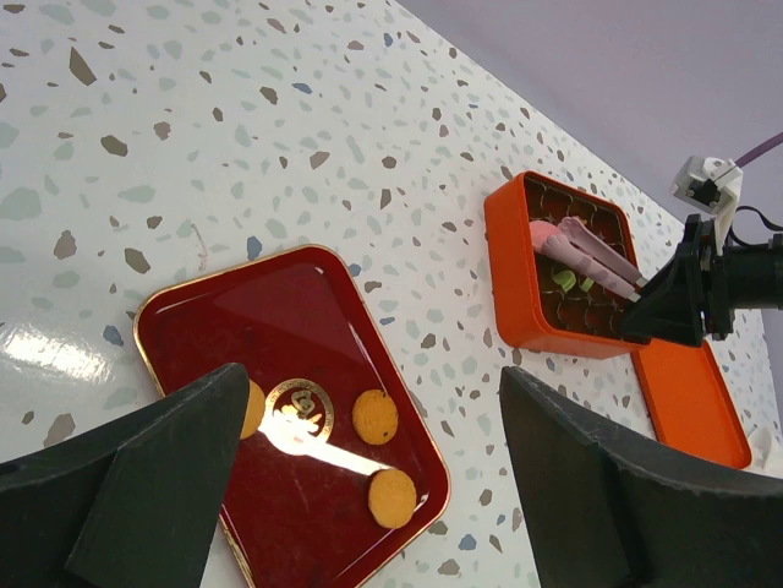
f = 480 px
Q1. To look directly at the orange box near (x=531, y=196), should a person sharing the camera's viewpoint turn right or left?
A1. right

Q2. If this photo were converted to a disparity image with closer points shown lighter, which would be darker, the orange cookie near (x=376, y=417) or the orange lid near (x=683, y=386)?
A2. the orange lid

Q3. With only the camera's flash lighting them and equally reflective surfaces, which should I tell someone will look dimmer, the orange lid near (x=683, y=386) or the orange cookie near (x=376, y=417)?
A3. the orange lid

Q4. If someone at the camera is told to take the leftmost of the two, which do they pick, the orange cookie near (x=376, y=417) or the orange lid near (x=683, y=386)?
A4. the orange cookie

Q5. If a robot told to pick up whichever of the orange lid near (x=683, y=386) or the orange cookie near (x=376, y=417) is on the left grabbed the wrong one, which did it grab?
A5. the orange lid

